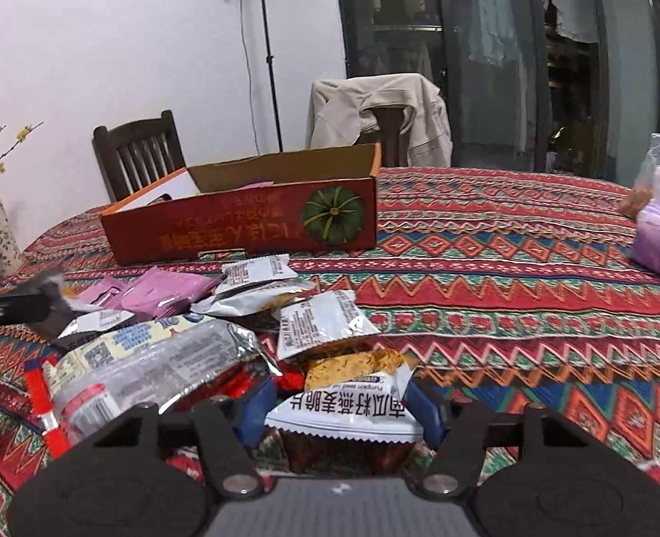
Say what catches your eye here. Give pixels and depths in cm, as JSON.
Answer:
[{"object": "white pumpkin-seed snack packet", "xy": [346, 407], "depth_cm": 11.5}]

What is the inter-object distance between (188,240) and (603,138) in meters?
2.416

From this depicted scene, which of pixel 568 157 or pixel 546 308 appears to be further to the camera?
pixel 568 157

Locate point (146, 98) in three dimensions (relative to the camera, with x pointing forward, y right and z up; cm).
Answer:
(98.0, -65.3, 62.0)

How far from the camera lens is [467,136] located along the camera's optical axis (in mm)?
1927

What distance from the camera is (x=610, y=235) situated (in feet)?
1.007

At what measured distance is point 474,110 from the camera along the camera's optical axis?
1.919 m

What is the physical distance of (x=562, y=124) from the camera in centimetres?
257.1

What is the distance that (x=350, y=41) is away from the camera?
1619 millimetres

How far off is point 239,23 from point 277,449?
79.60 inches

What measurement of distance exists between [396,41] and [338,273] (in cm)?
196.1

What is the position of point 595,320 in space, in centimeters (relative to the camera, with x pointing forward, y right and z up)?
(18.7, 19.0, -3.2)

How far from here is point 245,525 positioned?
0.134 ft

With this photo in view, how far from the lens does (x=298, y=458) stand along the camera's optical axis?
135 millimetres

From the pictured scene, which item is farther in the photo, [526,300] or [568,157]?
[568,157]

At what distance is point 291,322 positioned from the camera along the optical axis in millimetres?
194

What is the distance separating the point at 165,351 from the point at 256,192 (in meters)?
0.193
